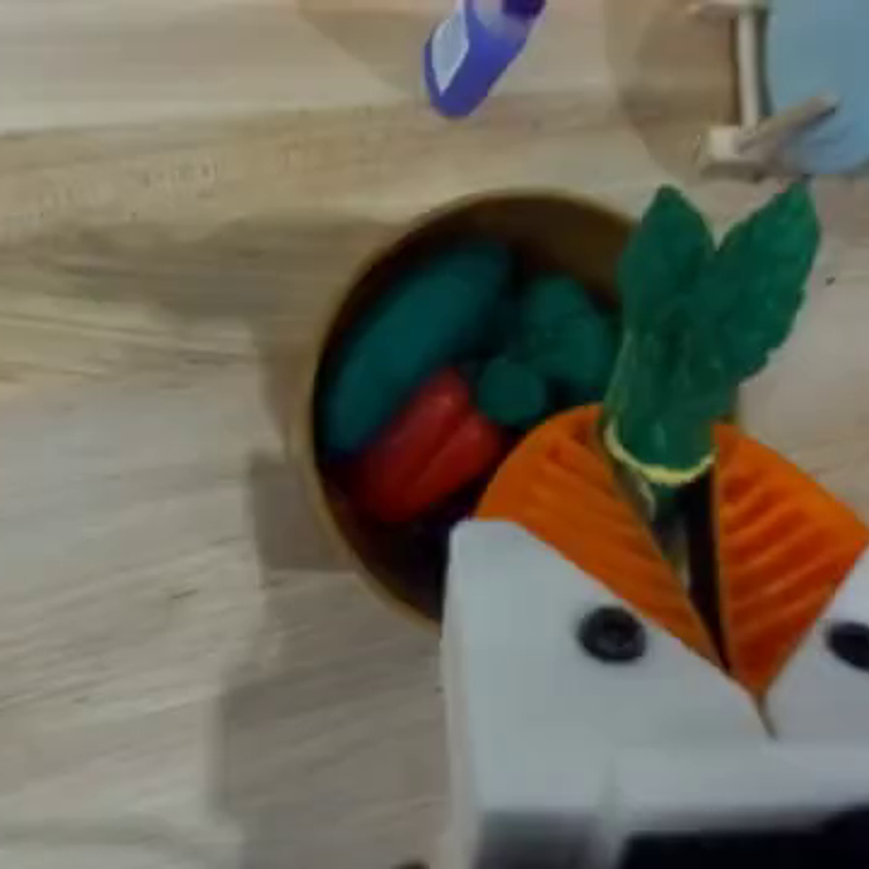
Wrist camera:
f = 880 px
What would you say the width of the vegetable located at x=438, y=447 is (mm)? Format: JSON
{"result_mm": 32}

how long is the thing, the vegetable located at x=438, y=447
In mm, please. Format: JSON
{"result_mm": 51}

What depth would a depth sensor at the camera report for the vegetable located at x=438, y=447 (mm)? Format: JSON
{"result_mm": 292}

